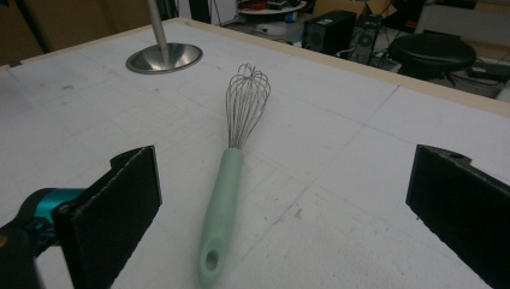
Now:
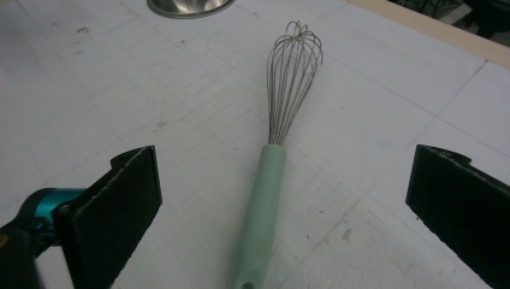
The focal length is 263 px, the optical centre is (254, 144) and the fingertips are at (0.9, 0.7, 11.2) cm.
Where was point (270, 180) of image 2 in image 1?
[229, 173]
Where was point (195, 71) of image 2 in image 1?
[167, 109]
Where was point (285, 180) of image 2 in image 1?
[245, 178]
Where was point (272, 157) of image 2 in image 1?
[231, 157]
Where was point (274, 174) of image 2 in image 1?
[233, 168]
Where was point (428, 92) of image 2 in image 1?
[357, 109]
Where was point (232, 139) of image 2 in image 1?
[199, 154]
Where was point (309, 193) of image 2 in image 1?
[265, 187]
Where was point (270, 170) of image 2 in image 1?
[229, 166]
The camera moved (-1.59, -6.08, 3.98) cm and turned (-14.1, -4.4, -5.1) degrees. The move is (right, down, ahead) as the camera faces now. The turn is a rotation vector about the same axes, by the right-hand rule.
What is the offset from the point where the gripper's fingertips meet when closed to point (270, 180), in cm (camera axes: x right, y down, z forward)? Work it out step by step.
Same point in image 1: (229, 173)
Lens distortion: small
Corrected for the turn = (229, 173) rotated by (14.1, 4.4, 5.1) degrees = (250, 107)
Disparity in y = 107 - 180 = -73 px
Pixels from centre = 107 - 144 = -37 px
Depth = (focal length · move down - pixels from centre · move ahead) / disparity = (263 · (-6.08) - (-37) · 3.98) / (-73) = (-1599.04 - (-147.26)) / (-73) = -1451.78 / (-73) = 19.9 cm
Right of the camera = (x - centre x) · depth / focal length = (270 - 254) · 19.9 / 263 = 1.2 cm
Down from the camera = (y - centre y) · depth / focal length = (180 - 144) · 19.9 / 263 = 2.7 cm
Offset = (right, down, depth) - fingertips = (1.2, 2.7, 19.9) - (0.9, 0.7, 11.2) = (0.3, 2.0, 8.7) cm
If I closed now, would that point be between the fingertips? no
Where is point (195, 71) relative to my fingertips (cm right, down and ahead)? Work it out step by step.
Same point in image 1: (167, 109)
Lens distortion: small
Corrected for the turn = (167, 109) rotated by (14.1, 4.4, 5.1) degrees = (190, 34)
Disparity in y = 34 - 71 = -37 px
Pixels from centre = 34 - 144 = -110 px
Depth = (focal length · move down - pixels from centre · move ahead) / disparity = (263 · (-6.08) - (-110) · 3.98) / (-37) = (-1599.04 - (-437.8)) / (-37) = -1161.24 / (-37) = 31.4 cm
Right of the camera = (x - centre x) · depth / focal length = (195 - 254) · 31.4 / 263 = -7.0 cm
Down from the camera = (y - centre y) · depth / focal length = (71 - 144) · 31.4 / 263 = -8.7 cm
Offset = (right, down, depth) - fingertips = (-7.0, -8.7, 31.4) - (0.9, 0.7, 11.2) = (-7.9, -9.4, 20.2) cm
If I closed now, would that point be between the fingertips? no
